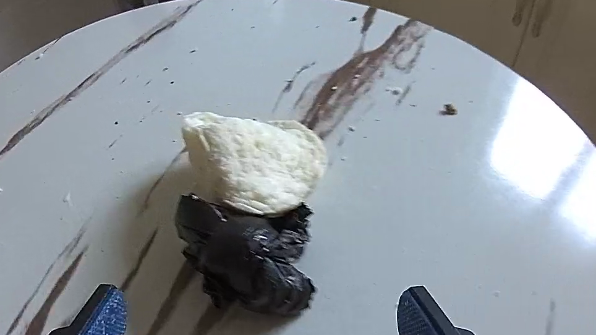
Is the pale crumpled tissue too wide to fit between the fingers when they open to 100 millimetres?
1: No 2: Yes
Answer: 1
Using the crumpled black plastic bag at (251, 261) as the origin, is the pale crumpled tissue up or down along the image's vertical axis?
1: up 2: down
Answer: 1
